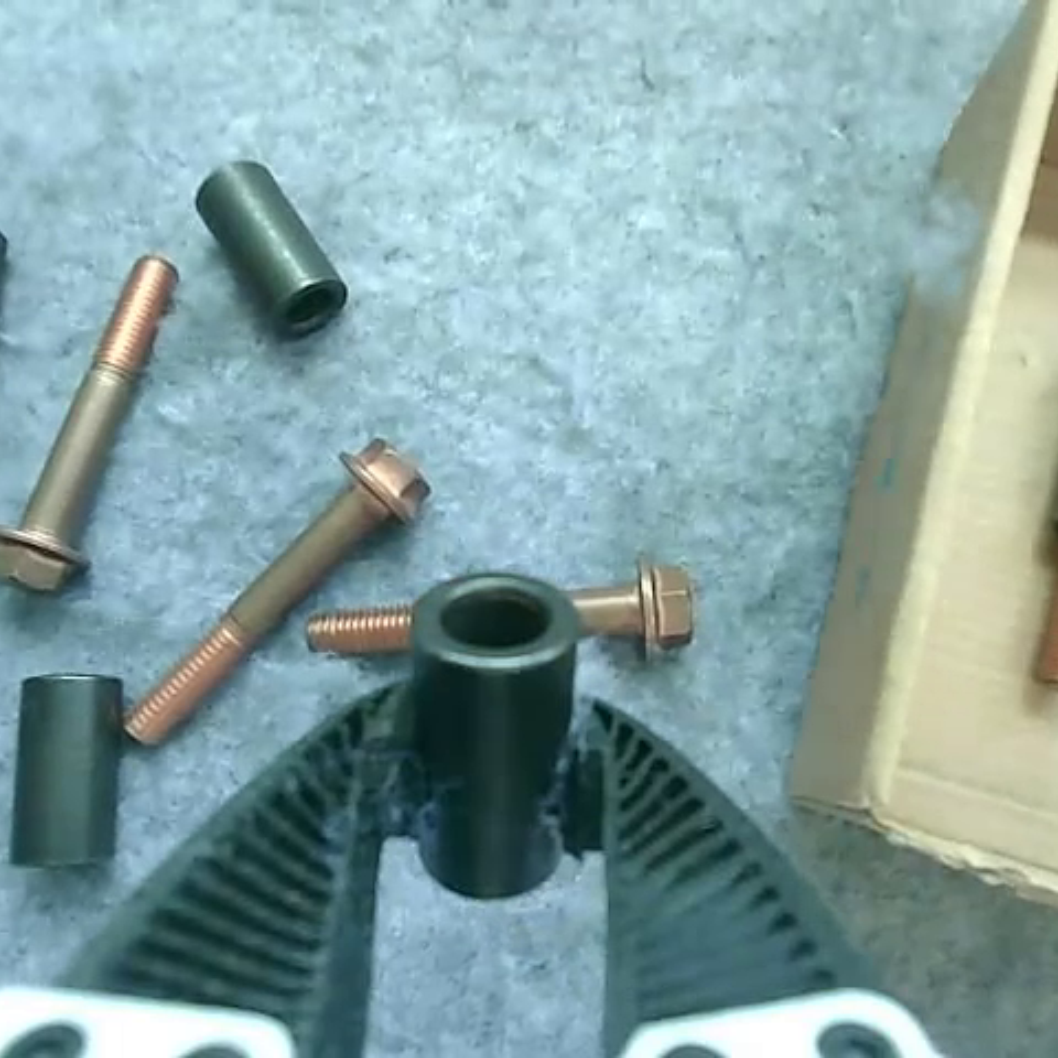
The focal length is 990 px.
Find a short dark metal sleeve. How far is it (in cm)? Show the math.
Pixel: (71, 726)
Edge pixels: (61, 865), (73, 676)
Span in the image = sqrt((73 - 61)**2 + (865 - 676)**2) = 189 px
Physical span ~ 3.3 cm
Distance from the camera = focal length * physical span / span in the image = 990 * 3.3 / 189 = 17.3 cm
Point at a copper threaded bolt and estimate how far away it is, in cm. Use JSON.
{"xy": [384, 490], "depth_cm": 19.1}
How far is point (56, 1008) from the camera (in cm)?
7.1
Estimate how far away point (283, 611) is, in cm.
19.5
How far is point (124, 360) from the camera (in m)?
0.206
